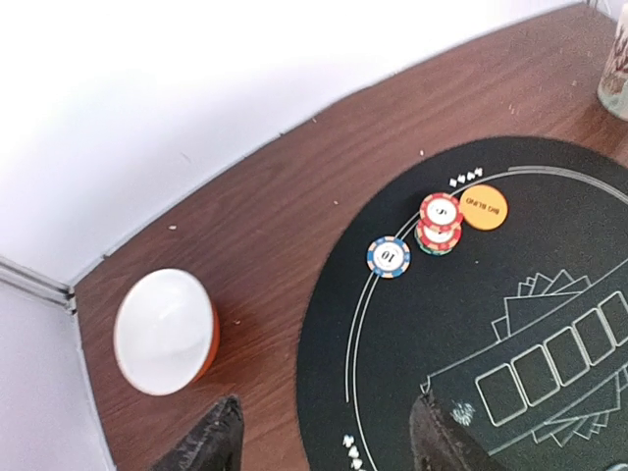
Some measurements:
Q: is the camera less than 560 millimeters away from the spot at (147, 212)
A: Yes
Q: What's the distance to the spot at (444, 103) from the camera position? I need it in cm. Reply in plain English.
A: The spot at (444, 103) sits 36.7 centimeters from the camera.
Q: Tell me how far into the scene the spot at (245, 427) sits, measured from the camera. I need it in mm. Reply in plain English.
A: The depth of the spot at (245, 427) is 269 millimeters.
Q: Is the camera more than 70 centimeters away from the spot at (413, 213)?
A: No
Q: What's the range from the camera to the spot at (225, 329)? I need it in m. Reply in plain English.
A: Relative to the camera, the spot at (225, 329) sits at a depth of 0.314 meters.
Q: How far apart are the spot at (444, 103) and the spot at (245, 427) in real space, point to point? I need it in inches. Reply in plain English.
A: The straight-line distance between the spot at (444, 103) and the spot at (245, 427) is 16.6 inches.
